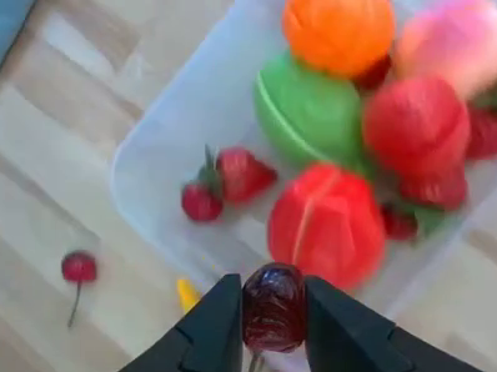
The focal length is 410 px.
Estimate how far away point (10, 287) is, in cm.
29.1
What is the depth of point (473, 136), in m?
0.195
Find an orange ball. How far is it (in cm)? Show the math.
Pixel: (337, 30)
Endpoints: (287, 40), (392, 40)
Apparent size = 392 - 287 = 105 px
Physical size ≈ 4.9 cm
Distance = focal length × physical size / apparent size = 410 × 4.9 / 105 = 19.1 cm
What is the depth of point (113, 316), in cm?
27.0
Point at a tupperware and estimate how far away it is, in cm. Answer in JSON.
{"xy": [172, 125], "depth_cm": 27.1}
